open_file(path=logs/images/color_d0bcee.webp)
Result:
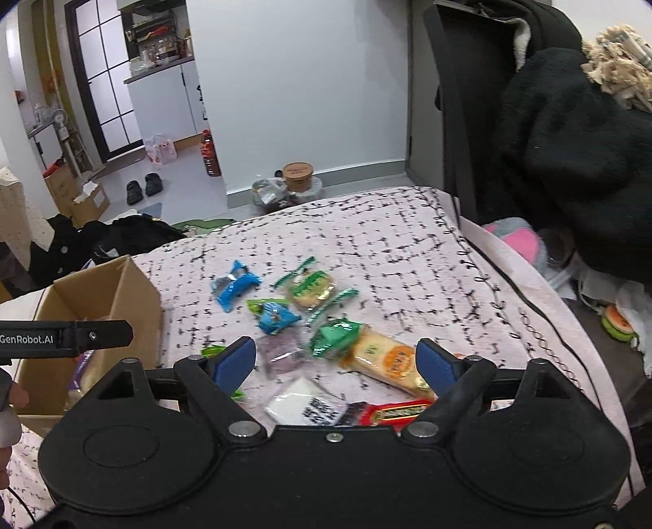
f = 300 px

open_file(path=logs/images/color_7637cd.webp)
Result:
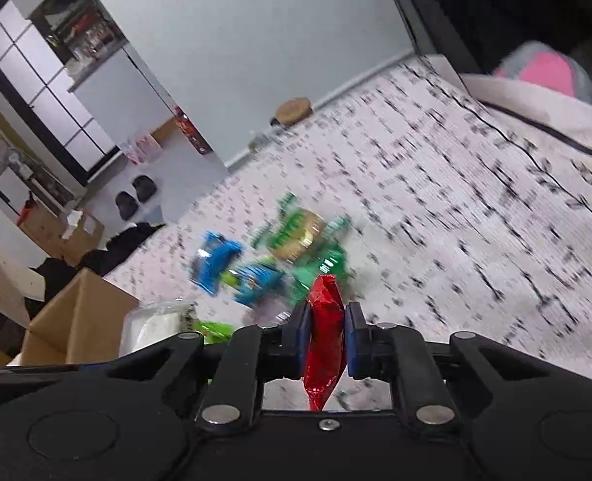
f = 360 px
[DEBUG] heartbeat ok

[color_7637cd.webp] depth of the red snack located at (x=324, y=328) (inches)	5
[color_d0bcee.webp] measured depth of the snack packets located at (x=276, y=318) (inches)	12
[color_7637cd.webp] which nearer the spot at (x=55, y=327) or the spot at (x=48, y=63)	spot at (x=55, y=327)
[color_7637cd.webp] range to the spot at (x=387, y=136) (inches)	13
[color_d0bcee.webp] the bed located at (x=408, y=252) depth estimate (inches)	15
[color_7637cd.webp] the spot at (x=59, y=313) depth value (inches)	14
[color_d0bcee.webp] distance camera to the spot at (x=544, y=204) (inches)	12
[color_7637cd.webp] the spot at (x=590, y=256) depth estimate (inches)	6
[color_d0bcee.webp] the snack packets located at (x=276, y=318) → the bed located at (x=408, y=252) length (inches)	7
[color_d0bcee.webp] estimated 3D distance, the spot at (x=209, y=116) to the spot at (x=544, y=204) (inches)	51
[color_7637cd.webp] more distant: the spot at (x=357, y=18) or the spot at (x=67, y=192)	spot at (x=67, y=192)
